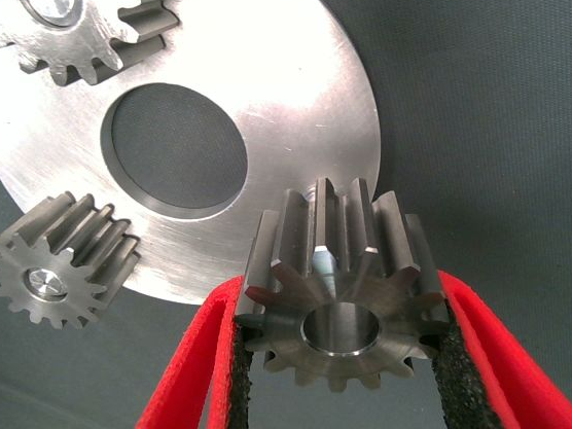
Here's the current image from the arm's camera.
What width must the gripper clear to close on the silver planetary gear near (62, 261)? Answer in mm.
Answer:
Something like 49 mm.
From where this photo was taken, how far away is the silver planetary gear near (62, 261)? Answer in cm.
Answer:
Estimated at 13 cm.
